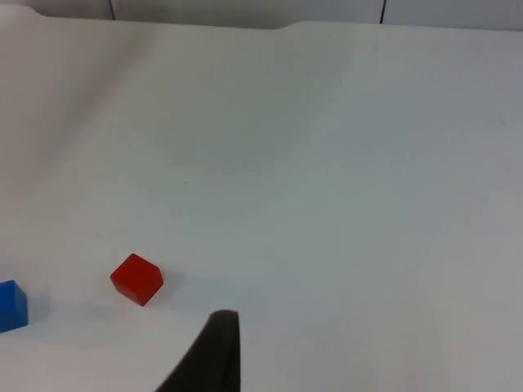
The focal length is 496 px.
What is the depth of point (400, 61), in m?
0.66
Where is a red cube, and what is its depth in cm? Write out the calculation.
Pixel: (136, 278)
Opposite edges: (121, 263), (155, 294)
Apparent span = √((155 − 121)² + (294 − 263)²) = 46 px
True span ≈ 3.9 cm
Depth = focal length × true span ÷ apparent span = 496 × 3.9 ÷ 46 = 42.1 cm
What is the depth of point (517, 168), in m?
0.53
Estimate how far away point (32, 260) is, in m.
0.46
